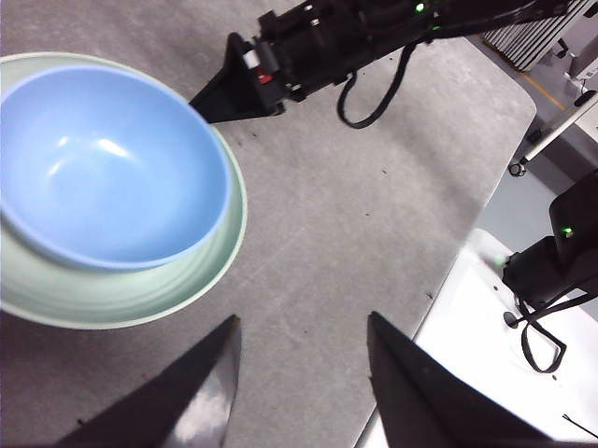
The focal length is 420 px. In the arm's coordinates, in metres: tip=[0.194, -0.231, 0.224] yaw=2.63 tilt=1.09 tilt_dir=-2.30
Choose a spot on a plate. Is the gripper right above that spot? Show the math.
Plate: at (112, 299)
Spot straight below the gripper: below the picture
Error right in the picture ≈ -0.067 m
Error up in the picture ≈ 0.072 m
Picture right, in the arm's axes = (cos(yaw), sin(yaw)) = (cos(2.63), sin(2.63)) = (-0.872, 0.490)
Picture up, in the arm's axes = (-sin(yaw), cos(yaw)) = (-0.490, -0.872)
Move = error right · picture right + error up · picture up = -0.067 · (-0.872, 0.490) + 0.072 · (-0.490, -0.872) = (0.023, -0.096) m
Target = tip + move = (0.194, -0.231) + (0.023, -0.096) = (0.217, -0.327) m
Distance to move = √(0.023² + (-0.096)²) = 0.099 m
Lined up (within 0.02 m)? 0.099 ≥ 0.02, so no
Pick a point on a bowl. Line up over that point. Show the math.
Bowl: at (103, 168)
Spot straight below the gripper: below the picture
Error right in the picture ≈ -0.098 m
Error up in the picture ≈ 0.162 m
Picture right, in the arm's axes = (cos(yaw), sin(yaw)) = (cos(2.63), sin(2.63)) = (-0.872, 0.490)
Picture up, in the arm's axes = (-sin(yaw), cos(yaw)) = (-0.490, -0.872)
Move = error right · picture right + error up · picture up = -0.098 · (-0.872, 0.490) + 0.162 · (-0.490, -0.872) = (0.006, -0.189) m
Target = tip + move = (0.194, -0.231) + (0.006, -0.189) = (0.200, -0.420) m
Distance to move = √(0.006² + (-0.189)²) = 0.189 m
Already lined up (within 0.02 m)? 0.189 ≥ 0.02, so no
